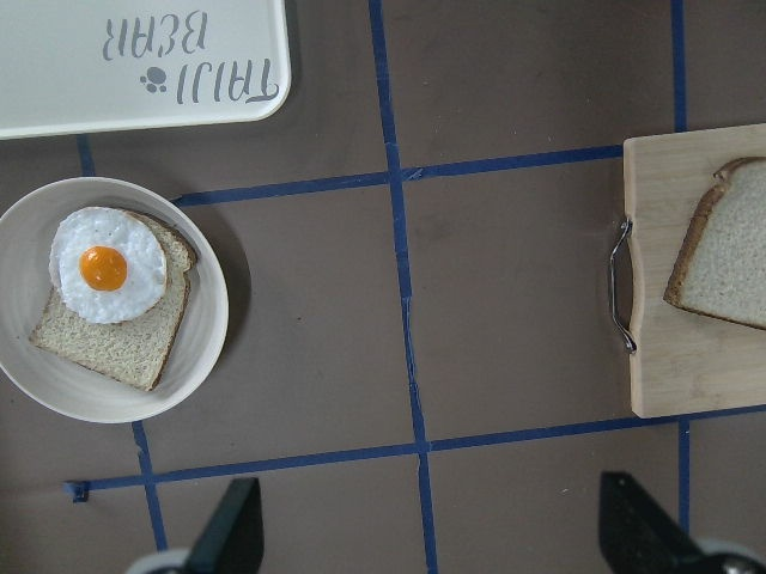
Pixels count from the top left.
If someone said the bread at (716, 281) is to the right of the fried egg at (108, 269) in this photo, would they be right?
yes
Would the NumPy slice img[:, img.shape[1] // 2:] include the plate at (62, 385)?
no
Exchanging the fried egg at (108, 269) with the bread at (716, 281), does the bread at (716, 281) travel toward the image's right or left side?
left
